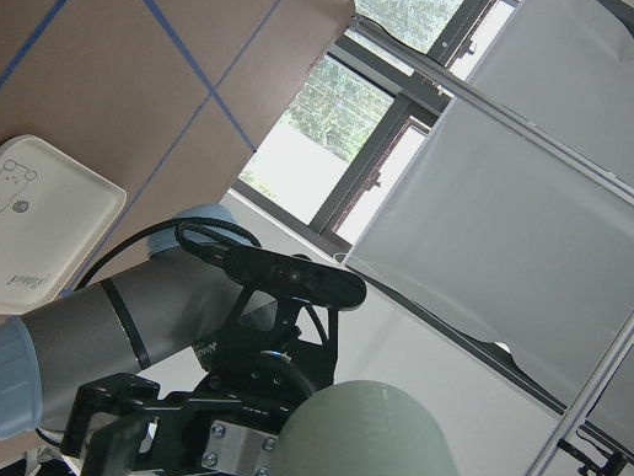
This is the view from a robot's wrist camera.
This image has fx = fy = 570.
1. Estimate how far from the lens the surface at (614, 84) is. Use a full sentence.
The surface at (614, 84) appears at a camera distance of 2.595 metres.
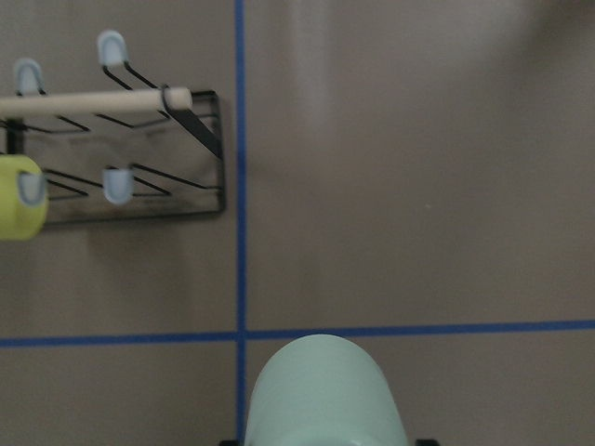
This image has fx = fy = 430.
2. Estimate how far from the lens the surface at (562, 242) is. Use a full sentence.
The surface at (562, 242) appears at a camera distance of 0.474 metres.
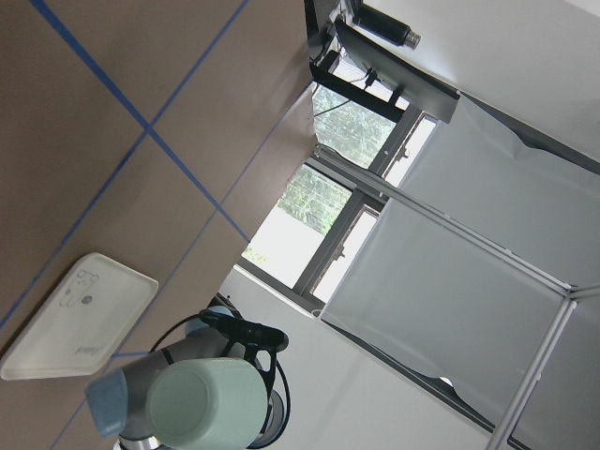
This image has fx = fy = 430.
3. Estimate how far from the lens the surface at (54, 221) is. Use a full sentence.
The surface at (54, 221) appears at a camera distance of 0.571 metres.
